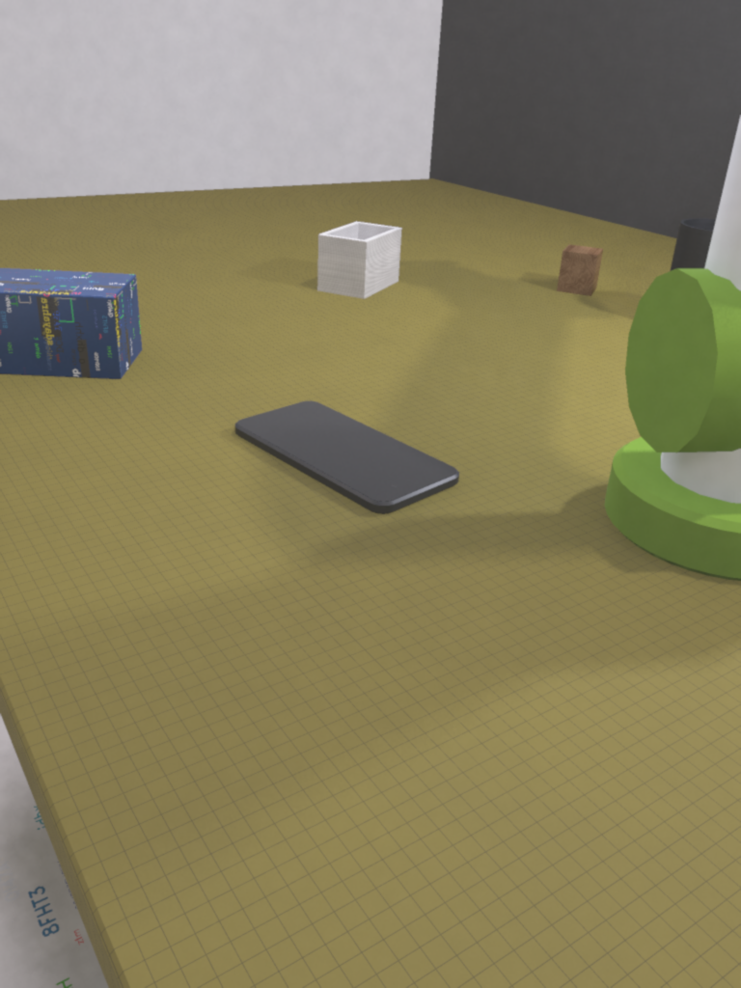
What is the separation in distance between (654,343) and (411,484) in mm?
161

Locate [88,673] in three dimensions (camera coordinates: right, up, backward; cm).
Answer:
(-12.2, -7.8, -36.6)

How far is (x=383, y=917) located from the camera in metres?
0.272

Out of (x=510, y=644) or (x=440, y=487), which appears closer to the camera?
(x=510, y=644)

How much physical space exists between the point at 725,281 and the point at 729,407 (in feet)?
0.209

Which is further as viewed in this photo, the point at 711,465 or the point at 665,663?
the point at 711,465

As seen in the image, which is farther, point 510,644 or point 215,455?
point 215,455

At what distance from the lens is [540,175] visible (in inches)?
58.90

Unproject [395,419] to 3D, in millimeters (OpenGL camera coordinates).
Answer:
(18, 55, -628)

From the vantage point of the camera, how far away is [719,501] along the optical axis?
0.461 m

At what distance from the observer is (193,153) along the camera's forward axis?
3686mm

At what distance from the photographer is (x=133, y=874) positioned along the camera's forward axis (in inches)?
11.06

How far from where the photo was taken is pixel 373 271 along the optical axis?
91.9 cm

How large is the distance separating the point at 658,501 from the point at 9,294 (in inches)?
19.26

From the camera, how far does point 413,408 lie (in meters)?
0.648

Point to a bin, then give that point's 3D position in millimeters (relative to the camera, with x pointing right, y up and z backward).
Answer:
(358,259), at (-13, 248, -897)

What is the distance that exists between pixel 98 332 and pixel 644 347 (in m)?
0.406

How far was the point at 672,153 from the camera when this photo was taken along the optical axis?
127.0 cm
